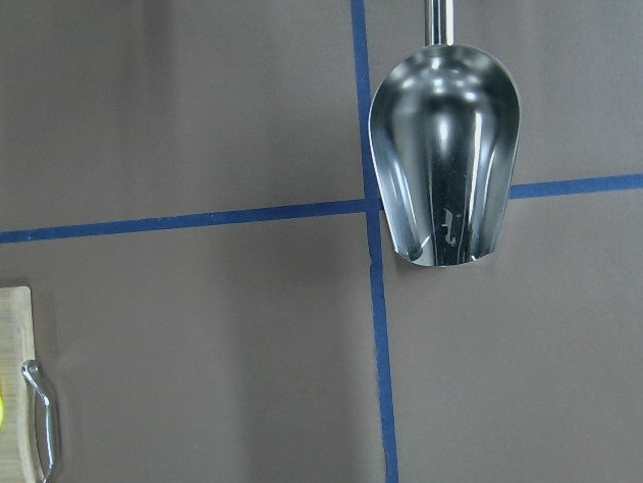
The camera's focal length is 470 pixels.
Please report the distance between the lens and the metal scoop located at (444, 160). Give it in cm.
31.7
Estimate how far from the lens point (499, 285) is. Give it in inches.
13.4
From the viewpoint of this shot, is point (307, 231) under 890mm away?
yes
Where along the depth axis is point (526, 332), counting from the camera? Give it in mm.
338
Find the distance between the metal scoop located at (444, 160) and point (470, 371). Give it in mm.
154
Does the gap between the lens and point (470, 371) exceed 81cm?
no
